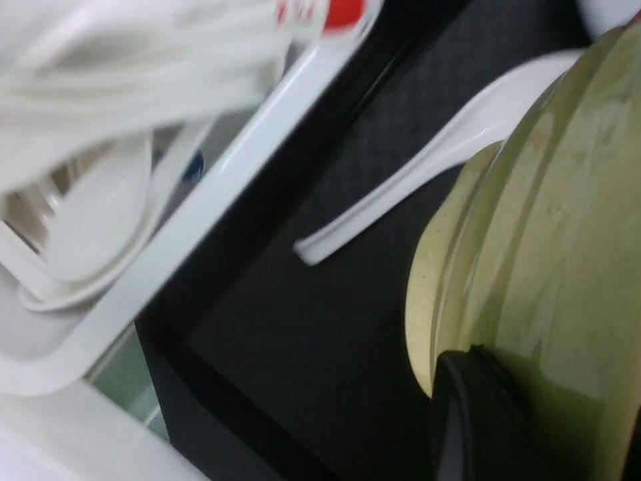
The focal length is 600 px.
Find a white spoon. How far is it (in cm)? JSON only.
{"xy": [426, 167], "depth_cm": 30.0}
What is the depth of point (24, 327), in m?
0.268
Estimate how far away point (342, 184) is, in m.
0.304
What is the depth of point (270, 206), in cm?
30.7
